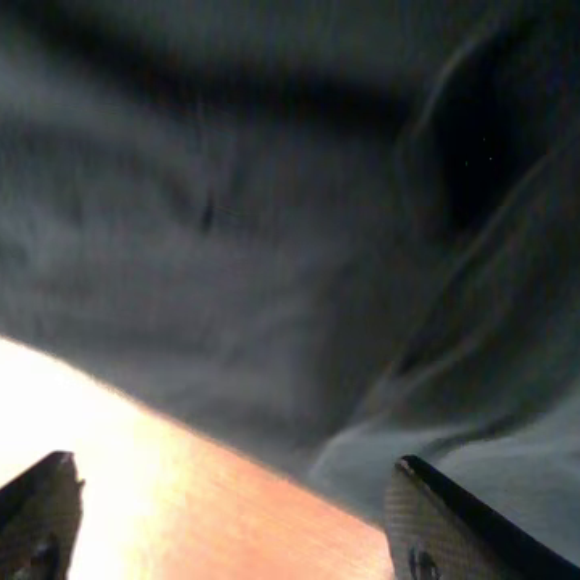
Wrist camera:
* **gripper line to the dark charcoal T-shirt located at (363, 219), vertical (wrist cam):** up by 3.4 cm
* **the dark charcoal T-shirt L-R distance from jaws:** right by 3.1 cm
